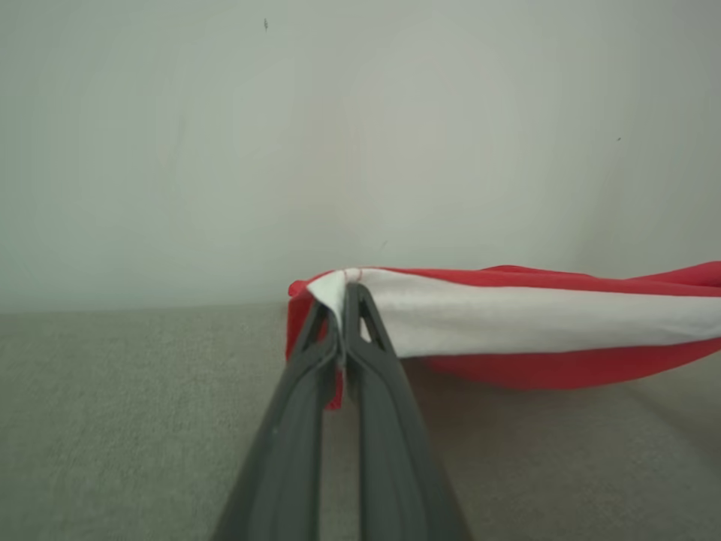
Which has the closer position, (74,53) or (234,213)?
(74,53)

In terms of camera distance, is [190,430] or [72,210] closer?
[190,430]

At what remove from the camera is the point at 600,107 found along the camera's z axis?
1.842ft

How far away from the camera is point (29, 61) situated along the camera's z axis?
0.30 meters

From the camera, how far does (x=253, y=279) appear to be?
0.46 metres

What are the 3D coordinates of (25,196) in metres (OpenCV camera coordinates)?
(-0.330, -0.074, 0.331)

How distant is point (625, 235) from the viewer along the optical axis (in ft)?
2.29

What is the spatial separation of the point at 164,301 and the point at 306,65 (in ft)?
1.03

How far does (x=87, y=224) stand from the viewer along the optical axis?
362 mm

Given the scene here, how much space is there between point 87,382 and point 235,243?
0.864ft

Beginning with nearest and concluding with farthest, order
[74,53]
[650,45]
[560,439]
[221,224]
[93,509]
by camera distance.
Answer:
[93,509], [560,439], [74,53], [221,224], [650,45]

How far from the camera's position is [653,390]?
312 mm

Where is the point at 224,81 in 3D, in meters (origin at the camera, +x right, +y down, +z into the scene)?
(-0.137, -0.192, 0.366)

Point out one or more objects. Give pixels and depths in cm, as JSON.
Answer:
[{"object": "pale wall", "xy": [156, 151], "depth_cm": 36.4}]

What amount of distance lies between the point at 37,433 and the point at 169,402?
0.193 ft

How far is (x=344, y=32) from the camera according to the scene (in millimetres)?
393

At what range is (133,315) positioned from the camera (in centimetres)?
25.9

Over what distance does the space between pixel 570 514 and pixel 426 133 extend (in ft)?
1.37
